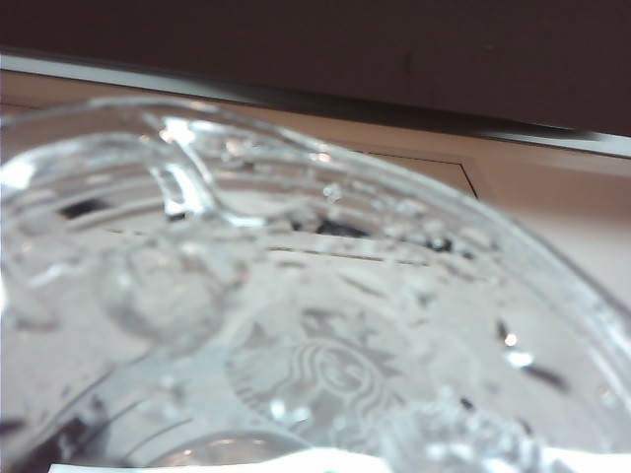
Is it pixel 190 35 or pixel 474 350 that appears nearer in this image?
pixel 474 350

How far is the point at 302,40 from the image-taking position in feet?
0.994

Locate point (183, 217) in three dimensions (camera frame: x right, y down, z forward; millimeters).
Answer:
(-71, -10, 227)

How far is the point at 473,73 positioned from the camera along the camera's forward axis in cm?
32.0

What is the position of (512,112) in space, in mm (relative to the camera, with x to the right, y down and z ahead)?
(143, -95, 342)

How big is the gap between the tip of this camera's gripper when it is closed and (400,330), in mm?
111

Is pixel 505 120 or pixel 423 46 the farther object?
pixel 505 120

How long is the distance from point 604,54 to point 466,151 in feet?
0.363

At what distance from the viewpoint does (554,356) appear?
0.641 ft

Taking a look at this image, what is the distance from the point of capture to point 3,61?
1.022 feet

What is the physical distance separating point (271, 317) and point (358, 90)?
20.2 centimetres

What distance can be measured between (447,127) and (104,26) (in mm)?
255

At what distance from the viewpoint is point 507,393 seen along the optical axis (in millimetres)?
180

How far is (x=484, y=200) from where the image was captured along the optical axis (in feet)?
0.942

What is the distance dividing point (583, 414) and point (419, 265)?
9.2cm

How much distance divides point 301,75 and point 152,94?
10.9 centimetres

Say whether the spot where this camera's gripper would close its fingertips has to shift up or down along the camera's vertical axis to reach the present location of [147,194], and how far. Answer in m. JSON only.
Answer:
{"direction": "up", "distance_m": 0.060}

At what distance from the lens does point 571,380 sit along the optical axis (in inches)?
7.36

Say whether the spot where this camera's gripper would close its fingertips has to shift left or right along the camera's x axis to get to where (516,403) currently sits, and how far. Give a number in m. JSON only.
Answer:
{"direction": "right", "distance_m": 0.085}

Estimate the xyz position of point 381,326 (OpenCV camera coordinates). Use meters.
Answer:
(0.025, 0.039, 0.197)

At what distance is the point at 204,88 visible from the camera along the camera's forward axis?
1.073ft

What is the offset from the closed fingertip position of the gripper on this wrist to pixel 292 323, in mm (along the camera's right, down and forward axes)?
(-4, -1, 96)

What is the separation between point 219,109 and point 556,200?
23.5 centimetres

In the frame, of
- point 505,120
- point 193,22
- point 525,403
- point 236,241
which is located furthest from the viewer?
point 505,120

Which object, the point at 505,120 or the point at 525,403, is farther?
the point at 505,120

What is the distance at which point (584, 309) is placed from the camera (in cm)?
22.0

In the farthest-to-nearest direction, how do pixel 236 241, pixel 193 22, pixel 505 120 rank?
pixel 505 120, pixel 193 22, pixel 236 241
